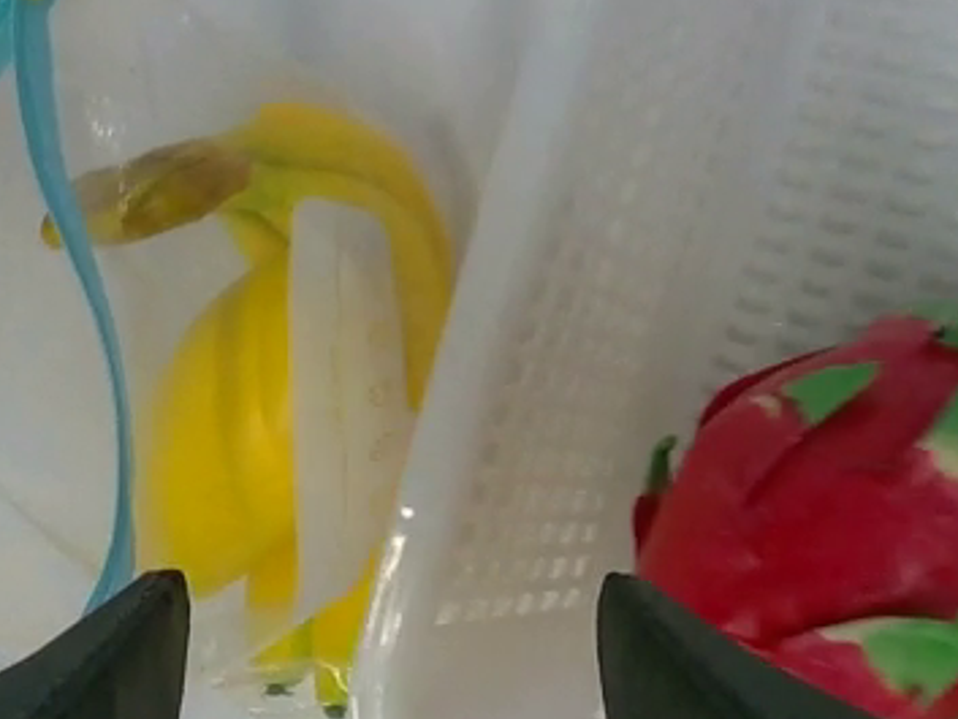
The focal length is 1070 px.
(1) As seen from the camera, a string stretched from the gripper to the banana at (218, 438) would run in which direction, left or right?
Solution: Left
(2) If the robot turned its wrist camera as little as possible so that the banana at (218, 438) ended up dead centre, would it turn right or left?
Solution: Left
